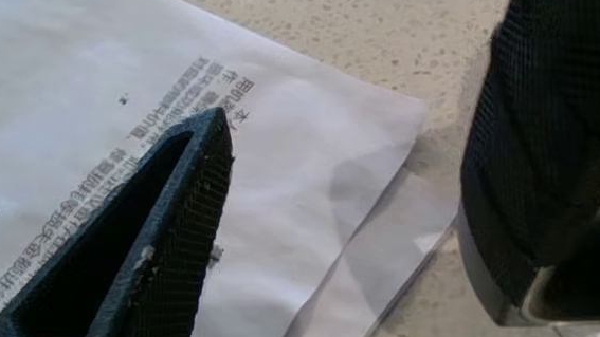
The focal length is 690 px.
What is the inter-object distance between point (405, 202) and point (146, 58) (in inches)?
4.93

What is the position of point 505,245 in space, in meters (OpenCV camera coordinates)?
(0.037, 0.014, 0.120)

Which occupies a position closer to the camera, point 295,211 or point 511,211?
point 511,211

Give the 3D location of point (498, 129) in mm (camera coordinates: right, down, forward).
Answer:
(32, -6, 107)

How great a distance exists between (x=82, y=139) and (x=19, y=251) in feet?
0.152

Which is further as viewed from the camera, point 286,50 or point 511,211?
point 286,50

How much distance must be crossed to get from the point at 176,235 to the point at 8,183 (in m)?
0.199

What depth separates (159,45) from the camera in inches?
11.61

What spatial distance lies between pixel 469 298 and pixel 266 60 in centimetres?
12.5

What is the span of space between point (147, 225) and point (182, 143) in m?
0.021

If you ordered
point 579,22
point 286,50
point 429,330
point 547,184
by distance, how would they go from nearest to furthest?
point 579,22, point 547,184, point 429,330, point 286,50

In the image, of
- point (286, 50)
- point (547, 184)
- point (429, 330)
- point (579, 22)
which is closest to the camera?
point (579, 22)

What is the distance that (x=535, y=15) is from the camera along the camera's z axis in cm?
8.8

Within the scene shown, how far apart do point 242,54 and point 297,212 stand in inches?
3.06

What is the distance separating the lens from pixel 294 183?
0.821ft

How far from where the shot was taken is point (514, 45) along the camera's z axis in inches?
3.75

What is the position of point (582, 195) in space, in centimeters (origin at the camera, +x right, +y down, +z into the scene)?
(4.3, 0.4, 9.8)

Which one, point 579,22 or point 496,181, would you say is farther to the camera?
point 496,181

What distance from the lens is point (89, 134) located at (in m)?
0.280

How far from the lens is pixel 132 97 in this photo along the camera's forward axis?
11.18 inches

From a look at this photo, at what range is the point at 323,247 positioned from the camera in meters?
0.236

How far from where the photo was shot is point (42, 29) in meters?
0.311

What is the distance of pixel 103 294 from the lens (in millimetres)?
97
